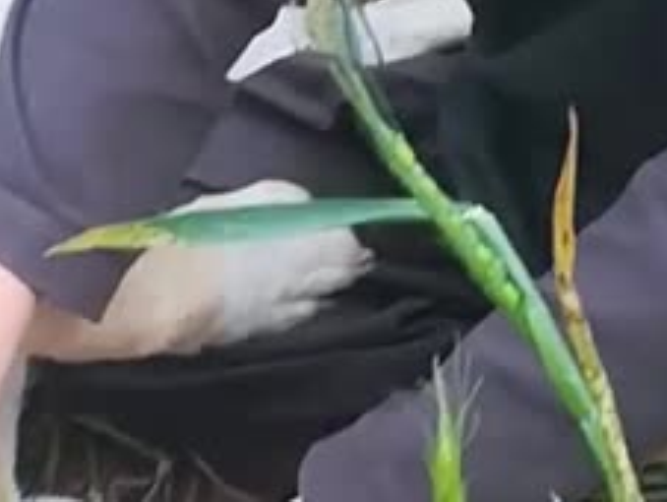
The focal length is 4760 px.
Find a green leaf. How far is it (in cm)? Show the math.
Pixel: (243, 225)
Endpoints: (48, 252), (420, 208)
Size in the image = √((420 − 48)² + (252 − 208)²) = 375 px
Real size ≈ 16.5 cm
Distance from the camera = focal length × real size / size in the image = 4760 × 16.5 / 375 = 209.4 cm
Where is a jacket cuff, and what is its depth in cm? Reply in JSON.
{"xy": [22, 240], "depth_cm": 252.5}
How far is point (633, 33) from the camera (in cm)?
280.2
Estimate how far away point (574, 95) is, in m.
2.875
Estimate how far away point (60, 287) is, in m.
2.544
